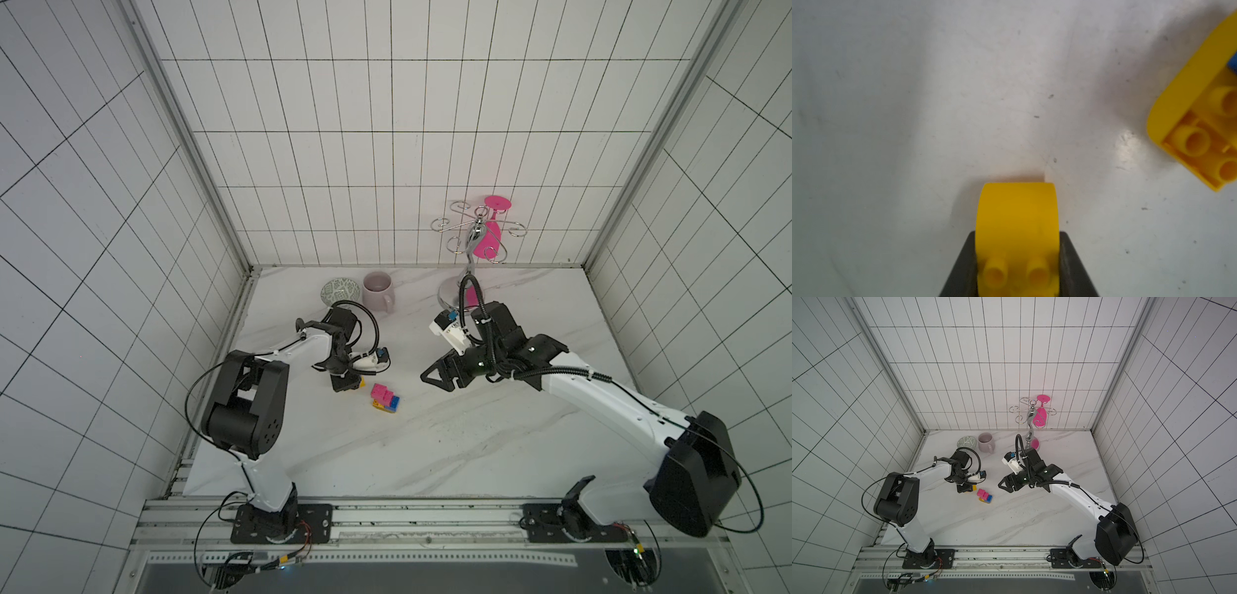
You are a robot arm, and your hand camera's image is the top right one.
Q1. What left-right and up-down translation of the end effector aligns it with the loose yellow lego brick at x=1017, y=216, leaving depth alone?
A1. 0.1 cm to the left and 2.8 cm up, roughly.

